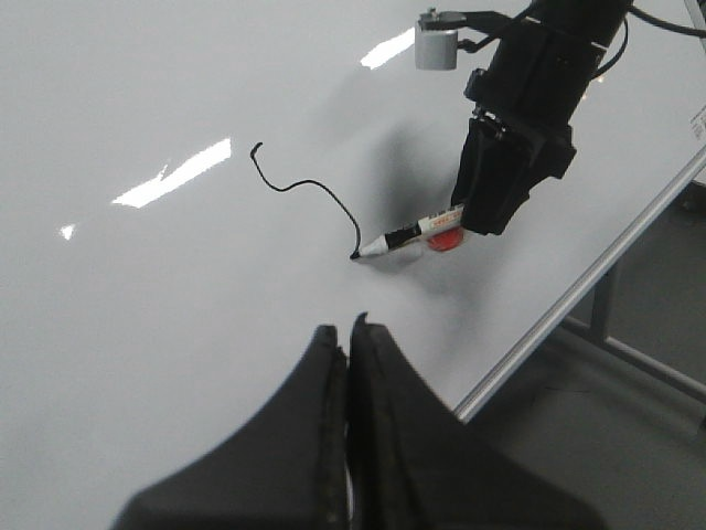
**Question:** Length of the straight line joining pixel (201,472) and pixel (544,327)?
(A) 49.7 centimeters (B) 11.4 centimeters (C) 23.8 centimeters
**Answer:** A

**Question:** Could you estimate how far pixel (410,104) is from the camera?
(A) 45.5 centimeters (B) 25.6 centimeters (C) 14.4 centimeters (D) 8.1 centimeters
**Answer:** A

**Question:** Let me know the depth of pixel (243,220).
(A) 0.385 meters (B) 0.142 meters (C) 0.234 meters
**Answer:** A

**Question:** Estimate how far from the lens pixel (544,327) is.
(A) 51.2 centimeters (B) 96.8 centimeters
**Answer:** A

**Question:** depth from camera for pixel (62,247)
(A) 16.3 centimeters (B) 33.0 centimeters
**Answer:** B

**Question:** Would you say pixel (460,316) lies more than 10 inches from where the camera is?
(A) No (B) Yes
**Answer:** B

